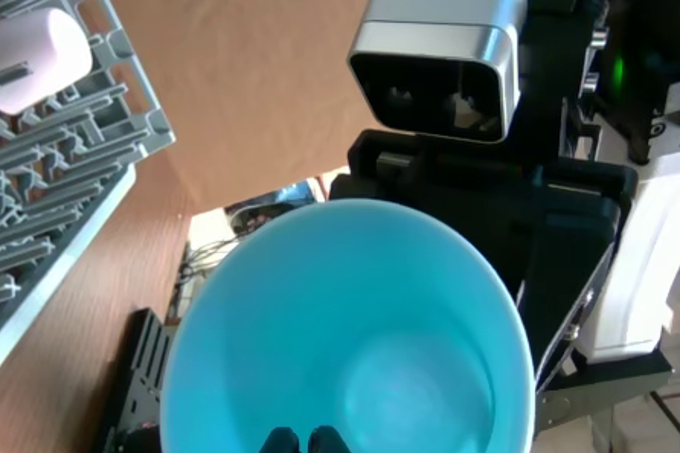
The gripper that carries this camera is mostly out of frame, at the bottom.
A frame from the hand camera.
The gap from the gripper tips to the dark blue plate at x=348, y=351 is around 40 mm.
